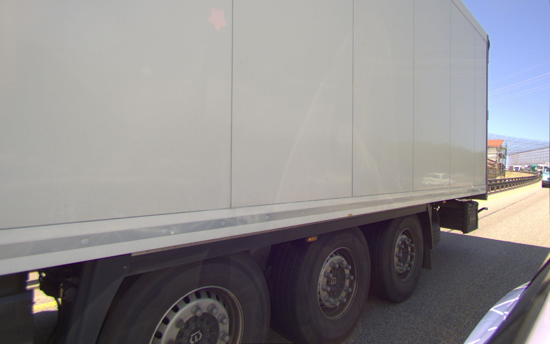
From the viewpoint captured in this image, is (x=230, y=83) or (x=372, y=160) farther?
(x=372, y=160)

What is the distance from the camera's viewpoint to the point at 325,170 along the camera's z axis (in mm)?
1877

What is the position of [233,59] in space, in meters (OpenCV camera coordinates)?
(-0.18, -0.51, 1.37)

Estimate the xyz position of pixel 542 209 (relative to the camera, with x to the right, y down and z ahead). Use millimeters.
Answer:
(10736, 1562, 11236)

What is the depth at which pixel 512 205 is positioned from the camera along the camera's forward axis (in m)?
12.4

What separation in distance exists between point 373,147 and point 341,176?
70cm

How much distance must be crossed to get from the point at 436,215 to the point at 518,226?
3.73m

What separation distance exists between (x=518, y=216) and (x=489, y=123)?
611 cm

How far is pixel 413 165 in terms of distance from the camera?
3168mm

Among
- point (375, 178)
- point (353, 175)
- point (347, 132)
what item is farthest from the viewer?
point (375, 178)

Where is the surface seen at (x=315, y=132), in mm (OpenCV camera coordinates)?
(287, -224, 1835)

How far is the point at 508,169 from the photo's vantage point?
68.3 metres

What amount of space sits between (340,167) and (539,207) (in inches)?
559

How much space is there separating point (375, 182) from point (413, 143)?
2.82 feet

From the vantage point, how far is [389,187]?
9.22ft

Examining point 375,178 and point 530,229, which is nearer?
point 375,178

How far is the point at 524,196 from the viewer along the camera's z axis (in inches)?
667

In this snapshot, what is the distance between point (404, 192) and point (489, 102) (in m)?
3.80

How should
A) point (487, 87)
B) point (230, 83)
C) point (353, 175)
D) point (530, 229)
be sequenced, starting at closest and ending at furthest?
point (230, 83) → point (353, 175) → point (487, 87) → point (530, 229)

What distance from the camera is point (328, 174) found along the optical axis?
2057 millimetres

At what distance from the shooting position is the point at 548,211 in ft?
34.5

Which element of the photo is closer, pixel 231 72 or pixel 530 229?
pixel 231 72

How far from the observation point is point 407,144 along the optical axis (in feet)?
10.1
